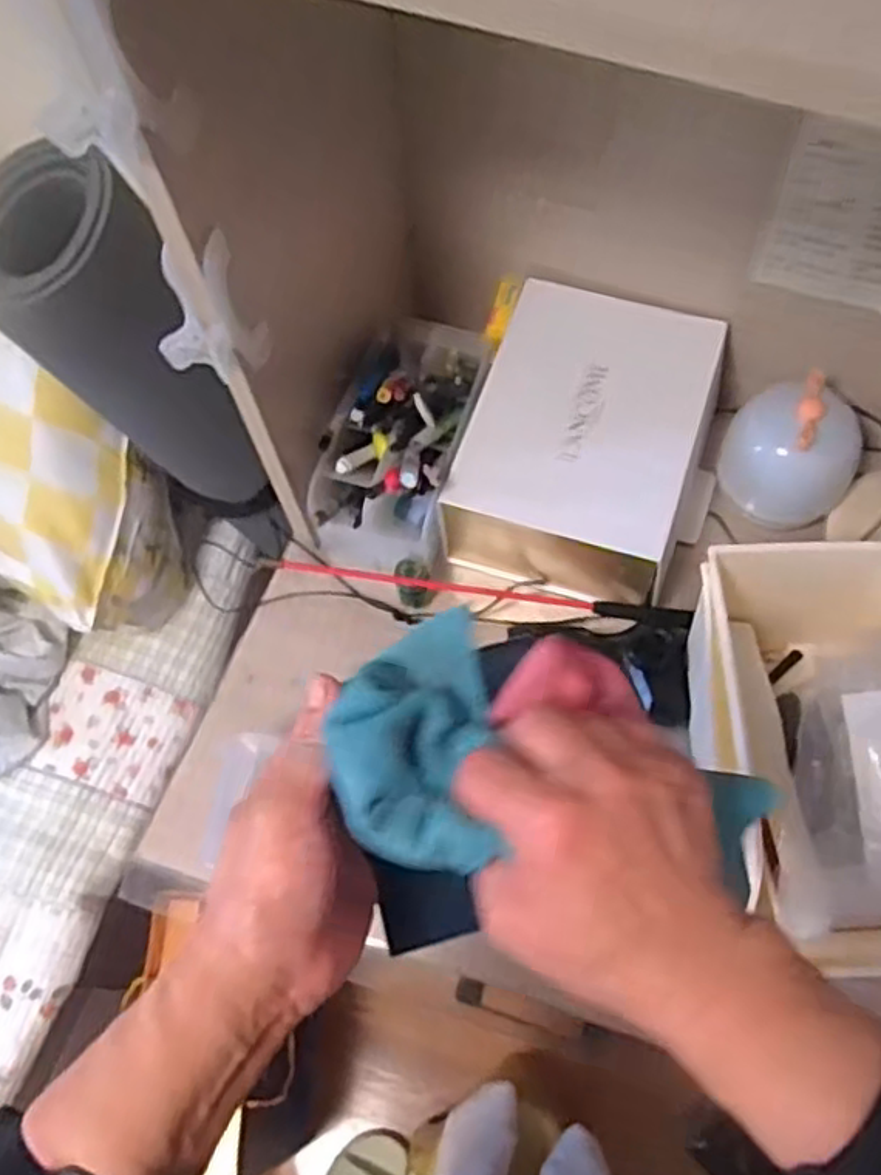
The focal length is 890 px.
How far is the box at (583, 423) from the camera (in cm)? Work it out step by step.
Opposite edges: (626, 299), (546, 586)
Physical size ≈ 26.0 cm
Size in the image = √((626 − 546)² + (586 − 299)²) = 298 px
Depth = focal length × physical size / size in the image = 890 × 26.0 / 298 = 77.7 cm
